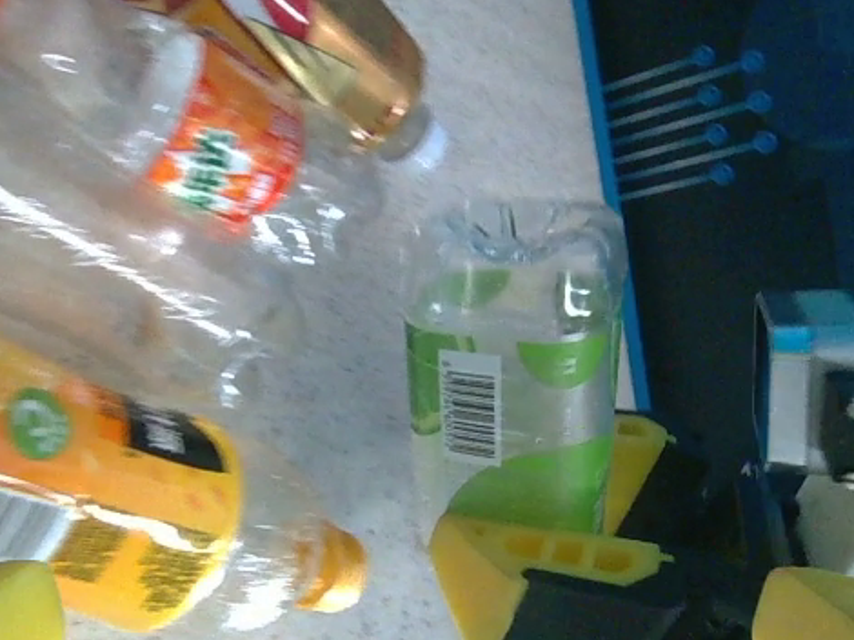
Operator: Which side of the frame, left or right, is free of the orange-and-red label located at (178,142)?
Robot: right
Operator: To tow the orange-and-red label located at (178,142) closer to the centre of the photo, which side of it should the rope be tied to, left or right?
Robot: right
